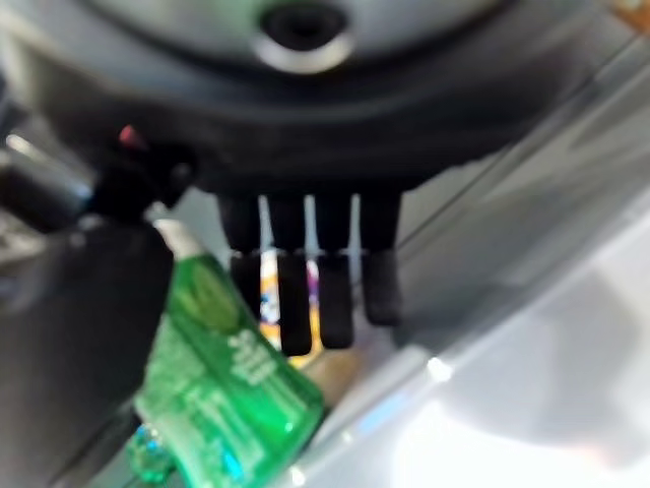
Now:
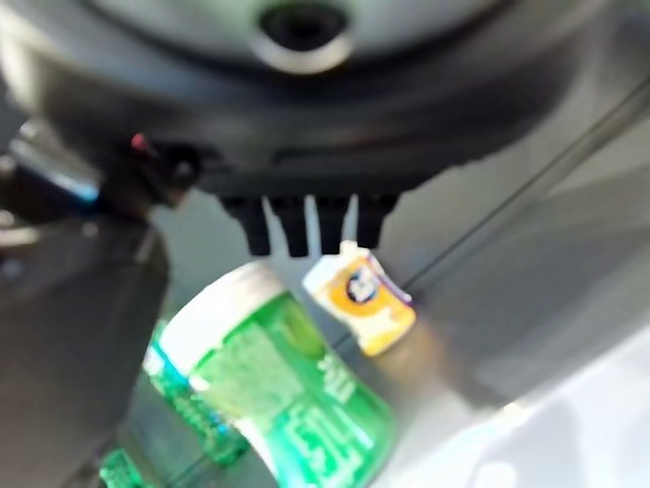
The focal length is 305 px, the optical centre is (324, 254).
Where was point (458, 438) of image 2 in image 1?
[305, 473]
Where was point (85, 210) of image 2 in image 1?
on the gripper
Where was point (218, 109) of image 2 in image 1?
on the gripper
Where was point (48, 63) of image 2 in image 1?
on the gripper
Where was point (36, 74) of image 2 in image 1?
on the gripper
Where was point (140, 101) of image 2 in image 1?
on the gripper
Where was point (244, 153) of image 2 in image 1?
on the gripper
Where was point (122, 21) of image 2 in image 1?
on the gripper
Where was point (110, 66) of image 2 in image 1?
on the gripper
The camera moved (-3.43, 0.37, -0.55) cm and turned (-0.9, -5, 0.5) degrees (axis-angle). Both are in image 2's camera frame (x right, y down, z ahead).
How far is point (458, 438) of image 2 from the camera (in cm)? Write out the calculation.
In image 1: (305, 473)
Lens distortion: small
Without the rotation = (305, 473) rotated by (0.9, 5, -0.5) degrees = (334, 466)
Shift in x = 334 - 458 = -124 px
Pixels from centre = 334 - 324 = 10 px
Depth = (focal length * move right - pixels from centre * move ahead) / shift = (305 * (-3.43) - 10 * (-0.55)) / (-124) = (-1046.15 - (-5.5)) / (-124) = -1040.65 / (-124) = 8.4 cm
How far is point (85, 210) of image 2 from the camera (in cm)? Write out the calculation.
In image 1: it moves with the camera, so can't triangulate
Depth ≈ 5.4 cm
